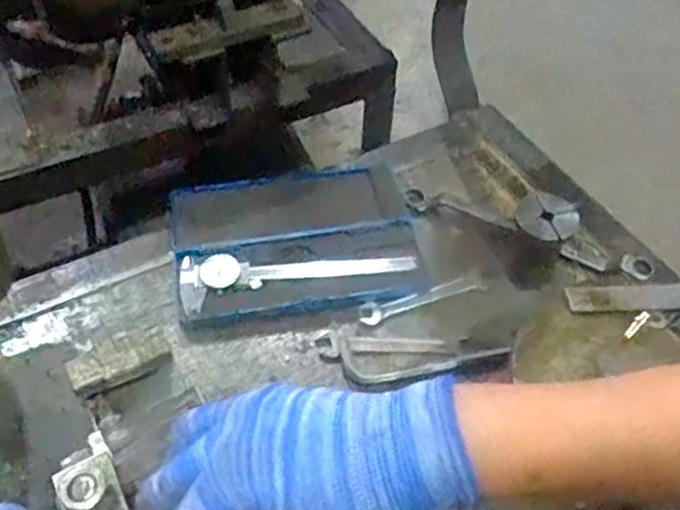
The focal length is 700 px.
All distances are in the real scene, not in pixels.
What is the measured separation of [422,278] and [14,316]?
1.303ft

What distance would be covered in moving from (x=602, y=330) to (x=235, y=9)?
531 mm

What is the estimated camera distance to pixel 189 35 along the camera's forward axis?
0.782 meters

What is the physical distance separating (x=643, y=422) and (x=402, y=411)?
0.313 feet

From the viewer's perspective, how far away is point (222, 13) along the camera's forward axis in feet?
2.556

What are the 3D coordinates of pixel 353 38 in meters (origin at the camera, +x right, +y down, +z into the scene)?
(0.019, -0.307, 0.990)

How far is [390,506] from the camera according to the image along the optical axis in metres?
0.272

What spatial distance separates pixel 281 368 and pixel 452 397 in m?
0.371

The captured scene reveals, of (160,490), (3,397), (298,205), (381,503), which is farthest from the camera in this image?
(298,205)

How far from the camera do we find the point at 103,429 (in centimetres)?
41.5

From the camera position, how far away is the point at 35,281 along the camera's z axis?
2.281ft

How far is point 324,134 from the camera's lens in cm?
199.5

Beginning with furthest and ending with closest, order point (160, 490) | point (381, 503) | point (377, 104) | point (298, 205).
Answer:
point (377, 104), point (298, 205), point (160, 490), point (381, 503)

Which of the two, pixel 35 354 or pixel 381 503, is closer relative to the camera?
pixel 381 503

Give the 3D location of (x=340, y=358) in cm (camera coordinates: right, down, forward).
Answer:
(0.1, 9.5, 64.1)

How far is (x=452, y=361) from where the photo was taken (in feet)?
2.051

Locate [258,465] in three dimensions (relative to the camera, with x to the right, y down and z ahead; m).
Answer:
(-0.032, 0.082, 0.272)

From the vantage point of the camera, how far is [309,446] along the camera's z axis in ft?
0.906

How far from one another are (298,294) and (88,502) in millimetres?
387

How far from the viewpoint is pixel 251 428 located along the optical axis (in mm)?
281

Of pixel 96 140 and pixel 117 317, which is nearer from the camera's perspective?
pixel 117 317

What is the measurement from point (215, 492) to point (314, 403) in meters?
0.053
